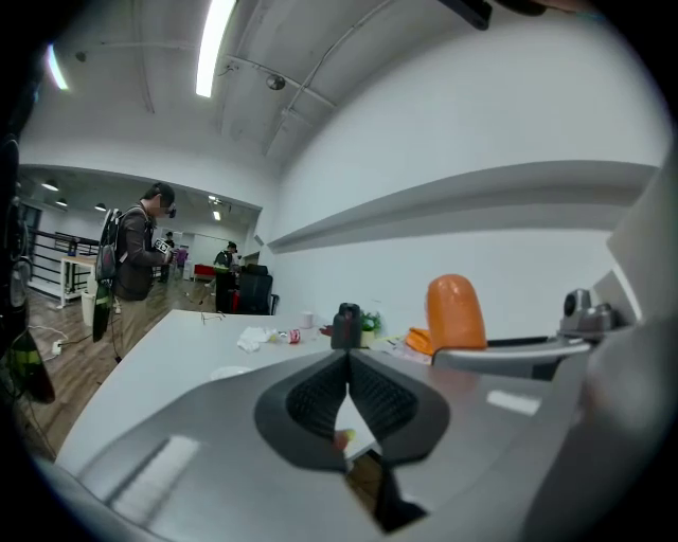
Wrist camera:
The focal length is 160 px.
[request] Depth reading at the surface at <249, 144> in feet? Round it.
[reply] Around 7 ft.
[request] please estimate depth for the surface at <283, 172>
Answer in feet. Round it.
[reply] Its depth is about 8 ft.
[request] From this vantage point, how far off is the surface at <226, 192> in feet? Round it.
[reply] It's about 7 ft away.
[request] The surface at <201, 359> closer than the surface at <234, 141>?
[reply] Yes.
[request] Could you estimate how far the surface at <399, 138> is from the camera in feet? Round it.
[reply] I'd say 2 ft.
